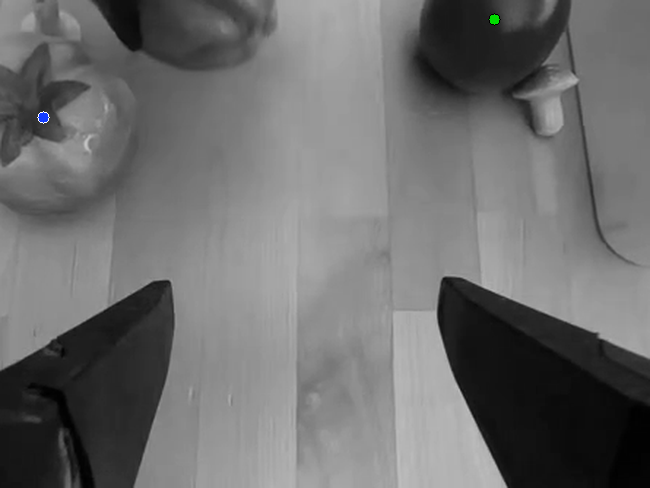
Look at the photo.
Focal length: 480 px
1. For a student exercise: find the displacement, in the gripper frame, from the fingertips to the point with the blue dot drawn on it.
9.4 cm left, 3.0 cm up and 9.4 cm forward
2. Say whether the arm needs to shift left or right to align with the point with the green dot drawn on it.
Right
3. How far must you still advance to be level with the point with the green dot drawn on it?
14.5 cm
